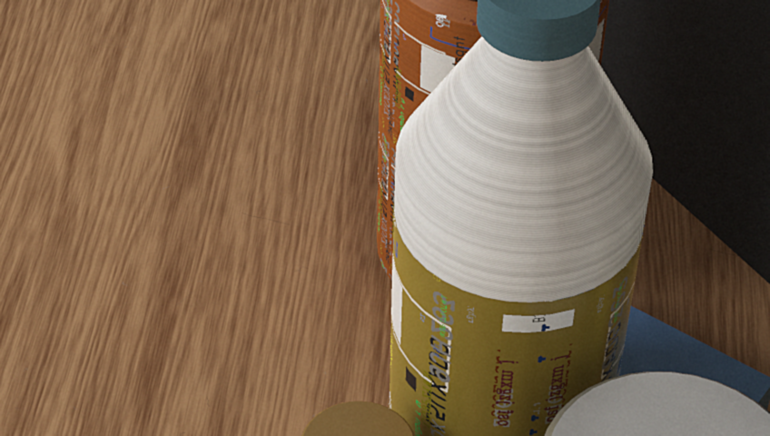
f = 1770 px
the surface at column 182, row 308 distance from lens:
61.6 cm
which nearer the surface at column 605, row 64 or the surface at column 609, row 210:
The surface at column 609, row 210
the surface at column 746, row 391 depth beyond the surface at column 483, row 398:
7.8 cm
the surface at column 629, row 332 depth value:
58.7 cm
